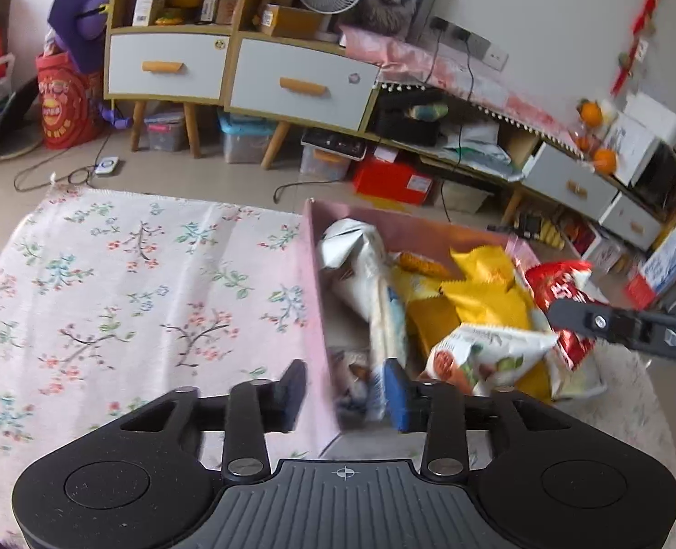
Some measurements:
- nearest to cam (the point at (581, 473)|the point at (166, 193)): the point at (581, 473)
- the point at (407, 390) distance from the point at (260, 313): 16.6 cm
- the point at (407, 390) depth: 10.1 cm
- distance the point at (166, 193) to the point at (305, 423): 81.7 cm
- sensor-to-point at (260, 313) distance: 24.6 cm
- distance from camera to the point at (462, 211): 113.8 cm
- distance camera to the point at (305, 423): 19.7 cm
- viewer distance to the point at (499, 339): 17.7 cm
